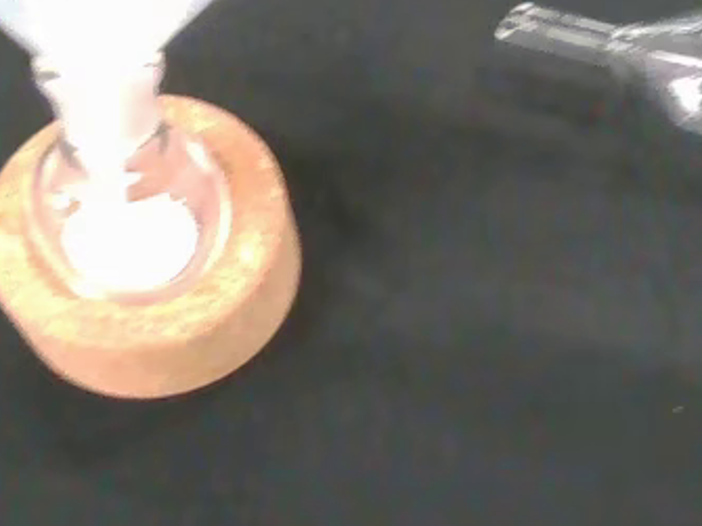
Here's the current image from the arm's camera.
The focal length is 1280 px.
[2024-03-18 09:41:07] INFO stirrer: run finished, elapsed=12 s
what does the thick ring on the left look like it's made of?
cork or wood, by the look of it
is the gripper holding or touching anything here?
it's hard to tell, since no gripper fingers are clearly visible, though a bright whitish thing reaches in from the top left.
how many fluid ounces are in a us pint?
there are 16 us fluid ounces in a us pint.
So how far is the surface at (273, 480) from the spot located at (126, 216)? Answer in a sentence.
The surface at (273, 480) and the spot located at (126, 216) are 3.0 inches apart.
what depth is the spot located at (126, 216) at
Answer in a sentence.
The spot located at (126, 216) lies at roughly 12.5 inches from the camera.
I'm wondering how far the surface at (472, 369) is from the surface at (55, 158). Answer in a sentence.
The distance of the surface at (55, 158) from the surface at (472, 369) is about 4.7 inches.
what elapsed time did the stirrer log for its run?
12 s
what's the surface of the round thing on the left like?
it has a slightly speckled, grainy tan surface.
